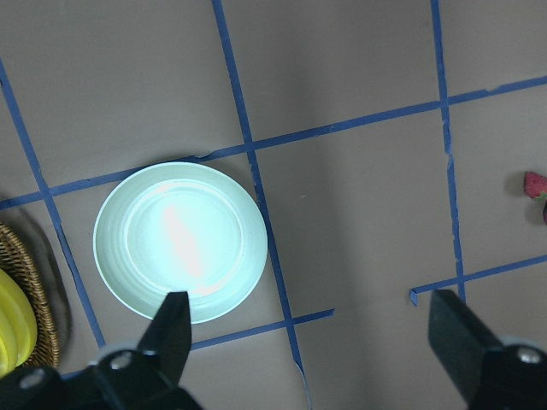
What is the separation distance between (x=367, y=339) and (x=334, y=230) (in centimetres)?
16.8

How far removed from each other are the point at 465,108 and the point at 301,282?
29.5 cm

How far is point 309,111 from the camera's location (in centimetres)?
46.4

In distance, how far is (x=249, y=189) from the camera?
0.479m

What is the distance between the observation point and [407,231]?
515 millimetres

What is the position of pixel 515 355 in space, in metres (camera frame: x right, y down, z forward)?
(0.059, 0.038, 0.101)

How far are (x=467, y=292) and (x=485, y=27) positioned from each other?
33.8 cm

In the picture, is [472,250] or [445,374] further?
[445,374]

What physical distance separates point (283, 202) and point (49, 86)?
0.939 ft

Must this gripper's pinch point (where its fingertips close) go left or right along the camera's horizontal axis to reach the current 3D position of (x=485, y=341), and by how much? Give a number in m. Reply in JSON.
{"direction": "right", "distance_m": 0.045}

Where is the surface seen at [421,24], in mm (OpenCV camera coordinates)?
(161, -205, 454)

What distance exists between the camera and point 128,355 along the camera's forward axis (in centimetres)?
10.2

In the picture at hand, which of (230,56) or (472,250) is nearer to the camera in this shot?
(230,56)

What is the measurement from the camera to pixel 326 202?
0.493 metres

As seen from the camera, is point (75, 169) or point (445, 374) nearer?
point (75, 169)

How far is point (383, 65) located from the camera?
0.460 m

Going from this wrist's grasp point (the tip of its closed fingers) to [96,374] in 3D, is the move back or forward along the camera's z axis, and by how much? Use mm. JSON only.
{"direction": "back", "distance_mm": 64}

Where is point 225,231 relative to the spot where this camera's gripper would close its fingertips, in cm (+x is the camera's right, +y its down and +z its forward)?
(-7.8, -0.5, 32.2)

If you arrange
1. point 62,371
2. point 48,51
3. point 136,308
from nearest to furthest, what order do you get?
point 48,51, point 136,308, point 62,371

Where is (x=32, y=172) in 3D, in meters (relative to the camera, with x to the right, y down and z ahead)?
(-0.278, -0.036, 0.447)

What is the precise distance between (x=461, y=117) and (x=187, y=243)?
36.6cm

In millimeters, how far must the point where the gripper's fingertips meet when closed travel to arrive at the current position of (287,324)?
389

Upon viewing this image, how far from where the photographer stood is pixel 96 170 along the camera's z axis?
0.453m

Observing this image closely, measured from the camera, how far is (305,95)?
45.9cm

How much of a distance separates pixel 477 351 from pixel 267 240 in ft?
1.287

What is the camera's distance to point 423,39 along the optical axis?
0.459m

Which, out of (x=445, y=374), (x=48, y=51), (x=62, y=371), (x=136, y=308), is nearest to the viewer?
(x=48, y=51)
